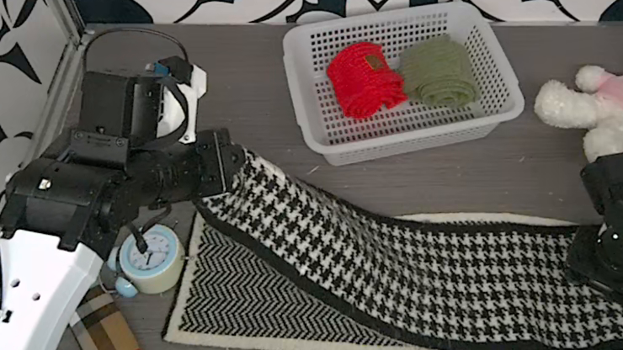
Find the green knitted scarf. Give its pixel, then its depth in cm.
(439, 71), 106.1 cm
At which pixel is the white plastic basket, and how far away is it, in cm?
(412, 124), 107.7 cm
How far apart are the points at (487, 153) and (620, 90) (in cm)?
23.8
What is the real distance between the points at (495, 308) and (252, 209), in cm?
35.7
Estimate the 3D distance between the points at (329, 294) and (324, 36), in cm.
46.1
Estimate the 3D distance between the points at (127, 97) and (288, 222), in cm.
30.4
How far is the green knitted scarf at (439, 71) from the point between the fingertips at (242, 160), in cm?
44.2
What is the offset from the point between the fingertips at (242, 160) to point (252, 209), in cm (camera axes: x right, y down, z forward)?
0.9, 6.0, 2.4
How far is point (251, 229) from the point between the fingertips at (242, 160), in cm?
9.2
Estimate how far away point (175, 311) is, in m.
0.877
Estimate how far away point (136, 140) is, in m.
0.548
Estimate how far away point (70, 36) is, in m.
1.242
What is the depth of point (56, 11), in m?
1.176
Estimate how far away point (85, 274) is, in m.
0.465
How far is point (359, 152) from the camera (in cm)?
97.7
